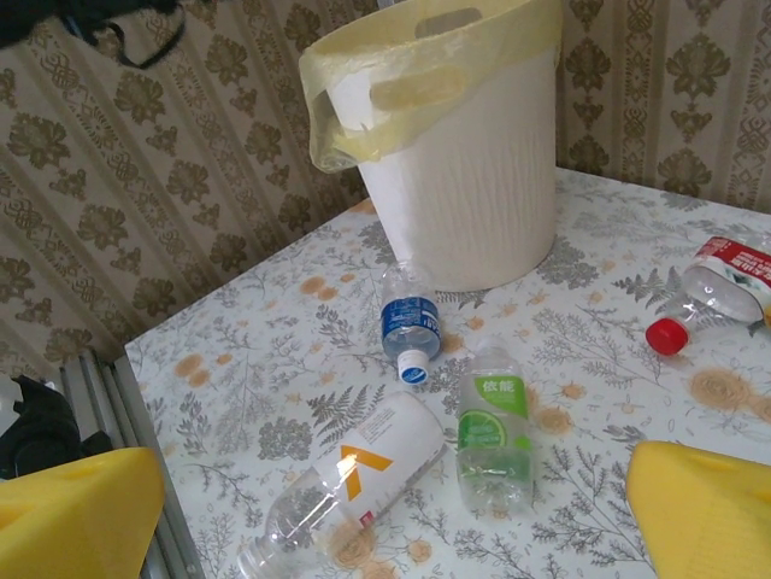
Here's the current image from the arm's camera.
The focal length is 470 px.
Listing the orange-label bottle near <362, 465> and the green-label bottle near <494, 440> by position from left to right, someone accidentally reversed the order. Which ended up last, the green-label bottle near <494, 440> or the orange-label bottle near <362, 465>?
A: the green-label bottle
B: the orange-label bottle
B

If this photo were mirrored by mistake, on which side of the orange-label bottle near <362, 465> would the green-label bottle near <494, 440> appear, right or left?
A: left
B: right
A

